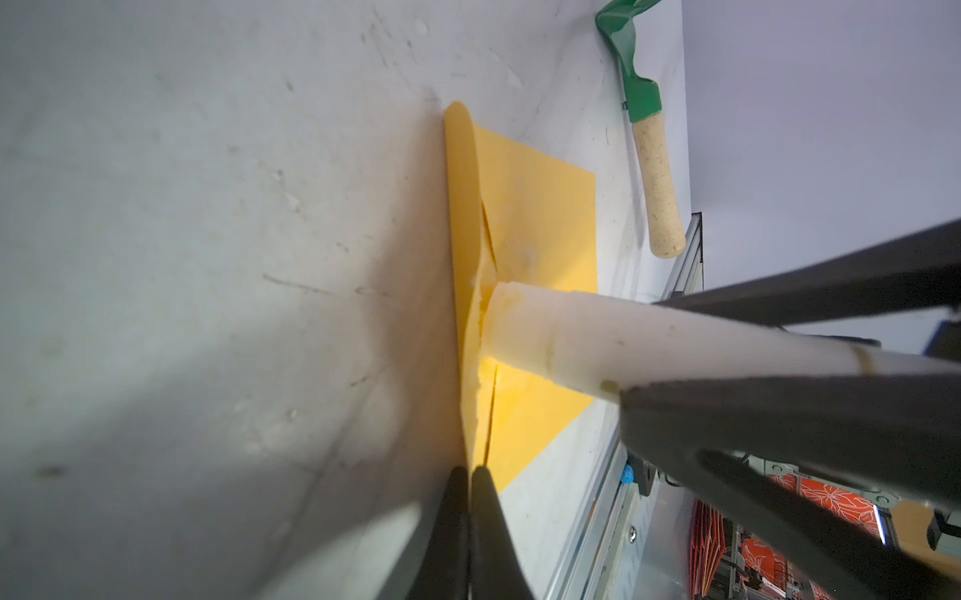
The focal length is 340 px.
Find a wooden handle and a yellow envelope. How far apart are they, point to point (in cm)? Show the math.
Wooden handle: pixel (665, 230), depth ≈ 22.8 cm
Yellow envelope: pixel (522, 196), depth ≈ 11.7 cm
Difference across the image ≈ 11.4 cm
Depth difference = 22.8 - 11.7 = 11.1 cm
Straight-line distance = √(difference across the image² + depth difference²) = √(11.4² + 11.1²) = 15.9 cm
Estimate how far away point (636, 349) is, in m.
0.08
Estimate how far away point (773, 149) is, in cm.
42.2
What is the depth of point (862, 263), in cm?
6.9
